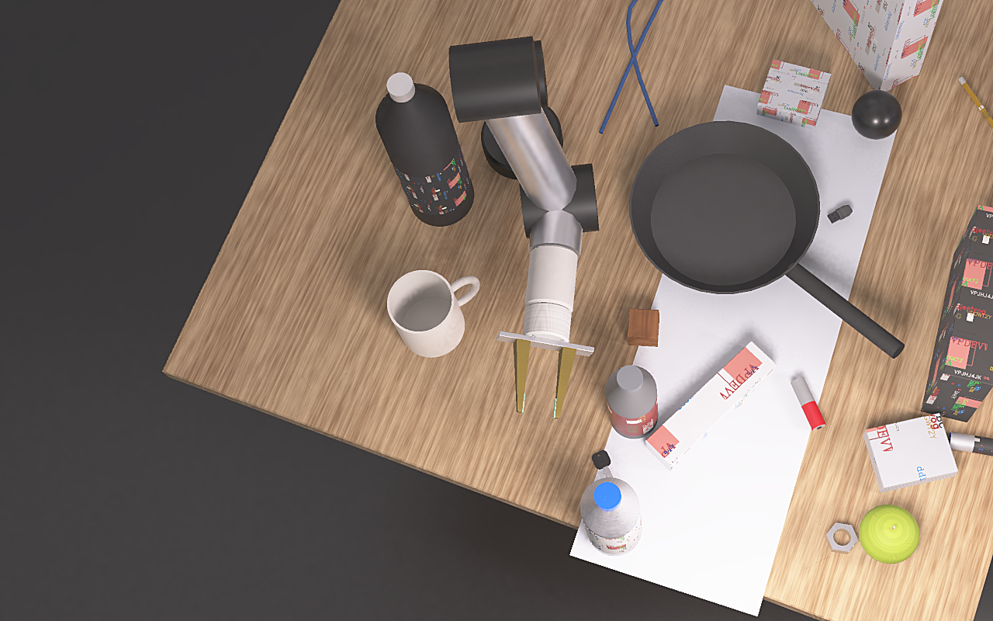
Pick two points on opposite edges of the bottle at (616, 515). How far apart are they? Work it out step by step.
True span ≈ 6.3 cm
Edge pixels: (583, 522), (639, 511)
Span in pixels = sqrt((639 - 583)^2 + (522 - 511)^2) = 57 px
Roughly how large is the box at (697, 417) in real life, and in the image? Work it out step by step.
True span ≈ 18.6 cm
Edge pixels: (656, 457), (765, 354)
Span in pixels = sqrt((765 - 656)^2 + (457 - 354)^2) = 150 px
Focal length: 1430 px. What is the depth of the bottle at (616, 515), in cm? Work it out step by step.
Distance = focal length * true span / span in pixels = 1430 * 6.3 / 57 = 158.1 cm
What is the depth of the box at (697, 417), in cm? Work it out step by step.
Distance = focal length * true span / span in pixels = 1430 * 18.6 / 150 = 177.3 cm
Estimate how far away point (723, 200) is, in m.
1.856
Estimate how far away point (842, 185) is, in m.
1.848
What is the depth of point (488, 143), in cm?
189.0
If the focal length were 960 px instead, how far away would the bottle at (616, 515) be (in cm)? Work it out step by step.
Distance = focal length * true span / span in pixels = 960 * 6.3 / 57 = 106.1 cm
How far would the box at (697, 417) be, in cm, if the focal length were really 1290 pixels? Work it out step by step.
Distance = focal length * true span / span in pixels = 1290 * 18.6 / 150 = 160.0 cm
